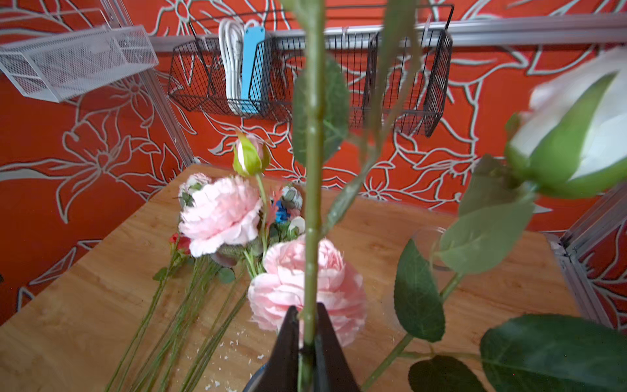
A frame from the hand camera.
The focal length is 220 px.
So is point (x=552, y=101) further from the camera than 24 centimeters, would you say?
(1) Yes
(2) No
2
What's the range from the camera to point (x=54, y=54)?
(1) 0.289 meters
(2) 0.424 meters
2
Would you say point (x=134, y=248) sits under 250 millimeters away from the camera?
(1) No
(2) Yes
1
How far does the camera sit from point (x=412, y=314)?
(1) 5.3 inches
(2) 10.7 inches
1
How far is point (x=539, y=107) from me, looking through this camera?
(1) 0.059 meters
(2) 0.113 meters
2
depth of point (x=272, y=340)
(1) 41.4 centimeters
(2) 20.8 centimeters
1
